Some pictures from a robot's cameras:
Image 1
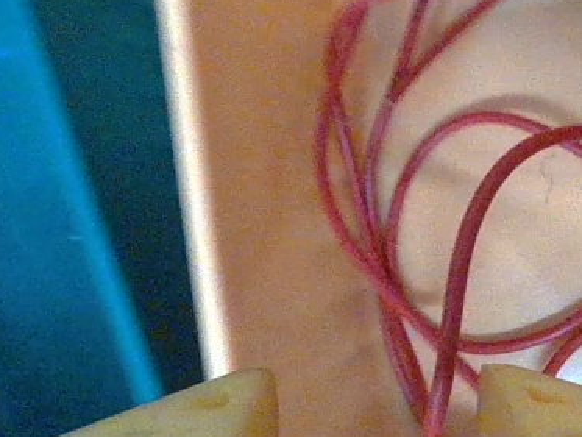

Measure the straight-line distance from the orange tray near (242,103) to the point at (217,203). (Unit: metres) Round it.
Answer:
0.02
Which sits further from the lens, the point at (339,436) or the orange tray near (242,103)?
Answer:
point at (339,436)
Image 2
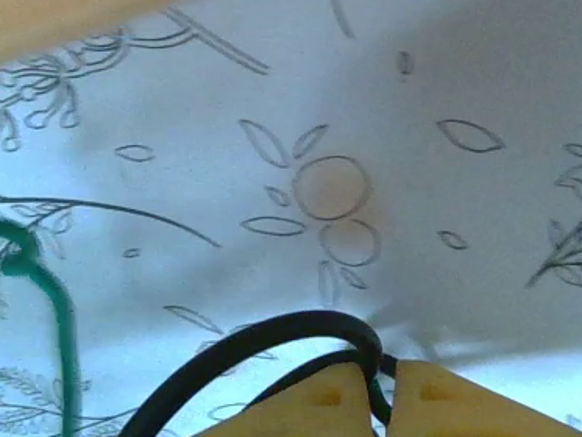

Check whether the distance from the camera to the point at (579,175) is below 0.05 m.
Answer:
No
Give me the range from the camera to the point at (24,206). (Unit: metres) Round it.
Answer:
0.12
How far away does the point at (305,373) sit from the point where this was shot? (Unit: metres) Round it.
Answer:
0.11
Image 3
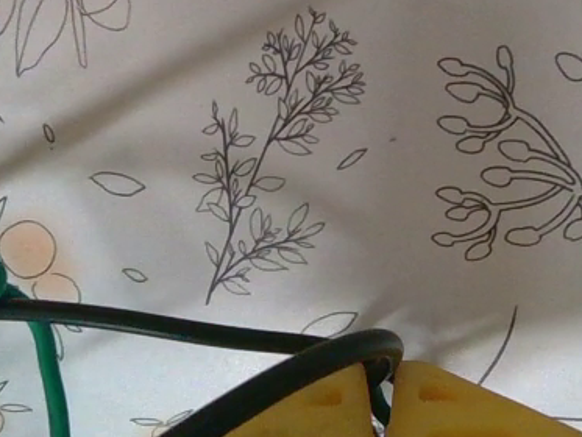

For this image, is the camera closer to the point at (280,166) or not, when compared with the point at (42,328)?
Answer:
Yes
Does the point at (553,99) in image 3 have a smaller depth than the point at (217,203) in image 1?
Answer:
Yes
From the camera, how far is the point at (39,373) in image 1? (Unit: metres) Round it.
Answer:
0.26
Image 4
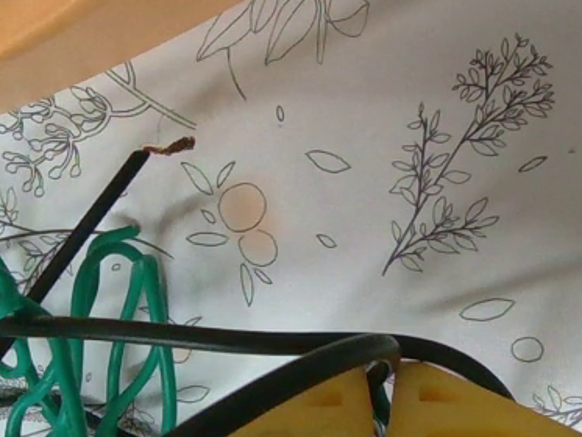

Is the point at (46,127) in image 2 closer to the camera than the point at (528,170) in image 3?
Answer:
No
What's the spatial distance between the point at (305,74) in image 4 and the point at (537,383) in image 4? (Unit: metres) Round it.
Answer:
0.08
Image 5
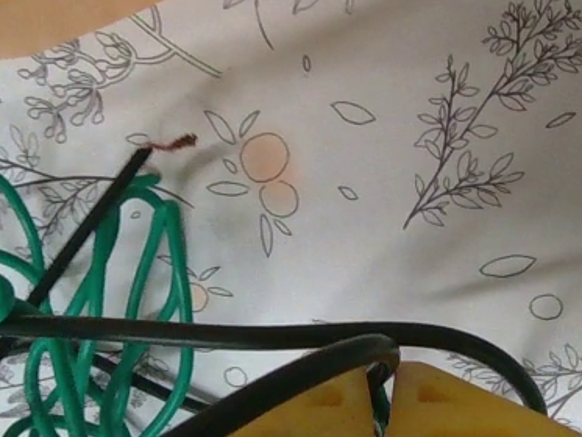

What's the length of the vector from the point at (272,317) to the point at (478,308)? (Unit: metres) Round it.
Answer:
0.05
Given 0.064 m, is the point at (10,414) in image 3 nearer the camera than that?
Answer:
No
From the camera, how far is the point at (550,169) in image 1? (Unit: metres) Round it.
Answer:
0.15
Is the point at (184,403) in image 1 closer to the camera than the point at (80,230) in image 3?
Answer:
Yes
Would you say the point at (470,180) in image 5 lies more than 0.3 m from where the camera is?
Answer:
No
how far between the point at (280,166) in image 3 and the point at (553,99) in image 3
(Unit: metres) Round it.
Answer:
0.05
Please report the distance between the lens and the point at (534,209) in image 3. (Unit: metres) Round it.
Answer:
0.09
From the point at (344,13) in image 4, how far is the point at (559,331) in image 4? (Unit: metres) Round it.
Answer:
0.08
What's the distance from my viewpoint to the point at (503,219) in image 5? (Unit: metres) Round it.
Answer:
0.12
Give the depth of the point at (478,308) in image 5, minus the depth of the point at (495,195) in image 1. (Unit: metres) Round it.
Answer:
-0.03
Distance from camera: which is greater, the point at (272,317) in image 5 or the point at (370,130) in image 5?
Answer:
point at (272,317) in image 5
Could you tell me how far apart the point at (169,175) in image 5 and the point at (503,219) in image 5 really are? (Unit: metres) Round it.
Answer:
0.08
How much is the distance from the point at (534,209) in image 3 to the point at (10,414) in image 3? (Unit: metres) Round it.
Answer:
0.11
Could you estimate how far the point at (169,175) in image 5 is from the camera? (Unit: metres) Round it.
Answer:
0.15
